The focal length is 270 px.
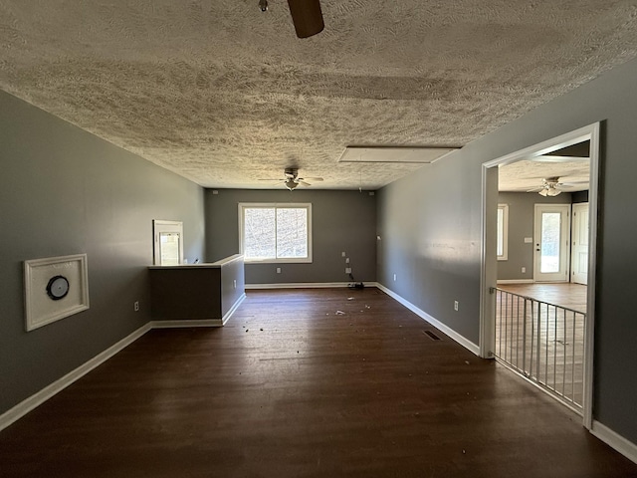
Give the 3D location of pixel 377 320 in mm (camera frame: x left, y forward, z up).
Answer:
(-938, 4348, -1285)

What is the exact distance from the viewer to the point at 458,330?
11.3 feet

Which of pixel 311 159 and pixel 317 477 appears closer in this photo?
pixel 317 477

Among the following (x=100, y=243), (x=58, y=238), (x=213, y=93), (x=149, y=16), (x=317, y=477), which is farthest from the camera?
(x=100, y=243)

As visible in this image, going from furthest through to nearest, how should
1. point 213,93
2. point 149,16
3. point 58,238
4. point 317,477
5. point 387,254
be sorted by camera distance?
1. point 387,254
2. point 58,238
3. point 213,93
4. point 317,477
5. point 149,16

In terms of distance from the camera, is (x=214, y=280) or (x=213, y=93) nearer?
(x=213, y=93)

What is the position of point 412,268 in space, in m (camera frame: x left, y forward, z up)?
(-1.68, 4.89, -0.52)

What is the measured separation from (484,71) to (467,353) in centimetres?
281

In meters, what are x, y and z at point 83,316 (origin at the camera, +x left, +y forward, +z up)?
(2.31, 2.69, -0.76)

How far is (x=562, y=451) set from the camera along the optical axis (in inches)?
69.2

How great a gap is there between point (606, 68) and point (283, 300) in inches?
204

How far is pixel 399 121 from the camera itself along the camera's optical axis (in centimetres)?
258

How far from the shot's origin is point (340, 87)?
1941mm

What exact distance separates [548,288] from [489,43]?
6999 mm

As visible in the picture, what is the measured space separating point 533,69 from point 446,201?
2087 millimetres

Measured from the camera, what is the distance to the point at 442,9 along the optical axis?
1.27 meters

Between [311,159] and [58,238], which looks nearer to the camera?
[58,238]

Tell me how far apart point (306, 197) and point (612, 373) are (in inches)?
232

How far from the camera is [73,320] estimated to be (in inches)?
101

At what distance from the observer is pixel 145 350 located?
10.7ft

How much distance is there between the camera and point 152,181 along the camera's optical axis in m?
4.08

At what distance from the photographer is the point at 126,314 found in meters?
3.45

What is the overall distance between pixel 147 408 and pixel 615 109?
154 inches
